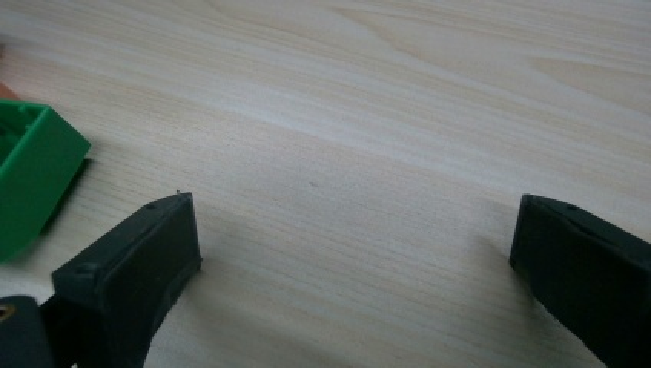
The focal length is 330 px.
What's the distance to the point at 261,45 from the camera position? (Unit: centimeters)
14.1 cm.
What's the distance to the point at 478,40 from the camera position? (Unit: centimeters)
14.1 cm.
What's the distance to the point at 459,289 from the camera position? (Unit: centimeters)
9.4 cm.
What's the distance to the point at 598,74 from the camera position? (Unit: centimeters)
13.2 cm.
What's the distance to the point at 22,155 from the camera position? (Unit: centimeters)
8.7 cm.
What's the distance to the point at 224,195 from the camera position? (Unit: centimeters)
10.8 cm.
